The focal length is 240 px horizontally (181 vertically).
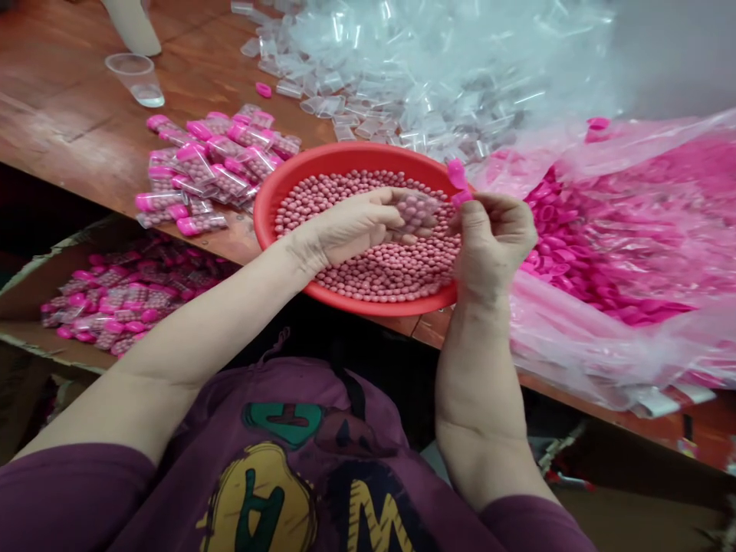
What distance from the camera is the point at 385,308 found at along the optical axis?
0.938ft

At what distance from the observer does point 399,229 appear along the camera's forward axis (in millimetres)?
278

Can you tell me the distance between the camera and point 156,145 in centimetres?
35.9

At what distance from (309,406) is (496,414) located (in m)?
0.200

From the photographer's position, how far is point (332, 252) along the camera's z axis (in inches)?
9.20

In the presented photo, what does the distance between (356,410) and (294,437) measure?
0.140m

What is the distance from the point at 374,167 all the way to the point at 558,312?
433 millimetres

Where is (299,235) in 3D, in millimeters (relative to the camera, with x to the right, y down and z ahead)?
(-63, -50, 213)

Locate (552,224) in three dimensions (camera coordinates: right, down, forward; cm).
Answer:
(35.3, -13.5, 54.6)

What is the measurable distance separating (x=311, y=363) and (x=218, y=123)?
1.803 feet

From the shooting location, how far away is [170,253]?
22.32 inches

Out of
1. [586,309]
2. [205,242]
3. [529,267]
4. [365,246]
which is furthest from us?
[529,267]

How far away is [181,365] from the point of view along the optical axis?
18.5 cm

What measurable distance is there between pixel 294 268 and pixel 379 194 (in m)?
0.133

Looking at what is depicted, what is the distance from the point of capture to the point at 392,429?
362mm

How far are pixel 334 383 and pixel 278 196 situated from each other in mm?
362

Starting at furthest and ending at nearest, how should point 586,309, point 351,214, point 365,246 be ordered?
point 586,309
point 365,246
point 351,214

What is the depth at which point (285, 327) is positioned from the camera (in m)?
0.474

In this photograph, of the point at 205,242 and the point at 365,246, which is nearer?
the point at 365,246

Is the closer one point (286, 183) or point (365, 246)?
point (365, 246)

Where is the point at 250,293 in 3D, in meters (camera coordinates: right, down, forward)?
(-0.105, 0.021, 0.201)

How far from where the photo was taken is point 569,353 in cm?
41.8

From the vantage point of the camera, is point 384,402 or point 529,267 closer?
point 384,402
